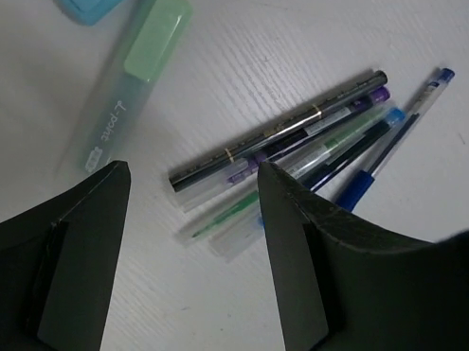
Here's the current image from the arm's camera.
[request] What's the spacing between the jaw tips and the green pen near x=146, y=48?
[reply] 7.3cm.
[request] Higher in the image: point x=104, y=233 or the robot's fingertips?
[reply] The robot's fingertips.
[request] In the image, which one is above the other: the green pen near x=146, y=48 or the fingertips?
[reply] The green pen near x=146, y=48.
